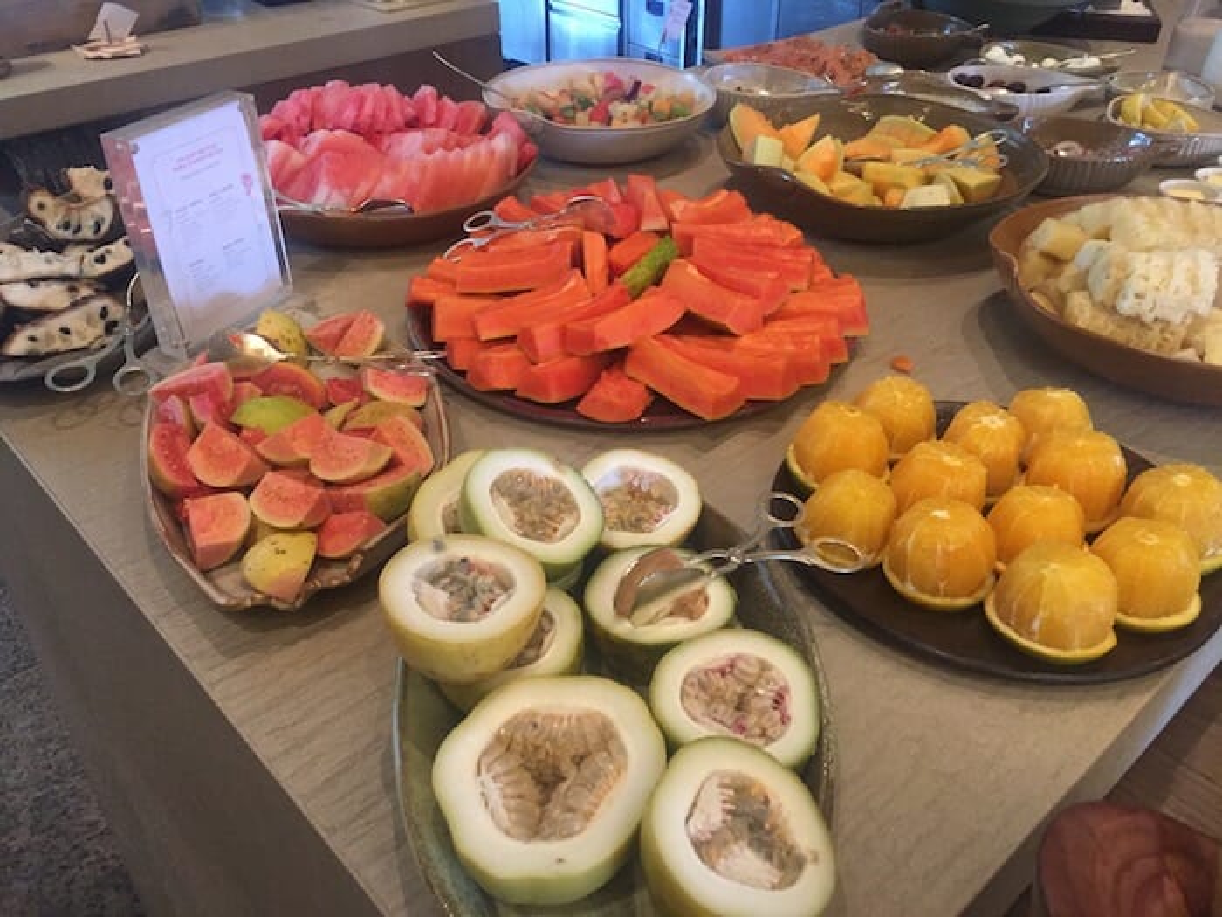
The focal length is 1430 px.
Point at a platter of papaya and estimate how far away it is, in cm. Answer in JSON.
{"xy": [638, 310], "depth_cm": 126.7}
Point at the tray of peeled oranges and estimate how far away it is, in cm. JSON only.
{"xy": [1004, 533], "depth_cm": 105.4}
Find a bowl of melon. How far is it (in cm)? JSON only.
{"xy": [878, 165], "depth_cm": 155.9}
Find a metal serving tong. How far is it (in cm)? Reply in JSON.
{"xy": [725, 561], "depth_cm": 101.6}
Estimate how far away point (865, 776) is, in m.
0.966
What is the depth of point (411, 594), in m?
0.923
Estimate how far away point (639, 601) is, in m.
0.973
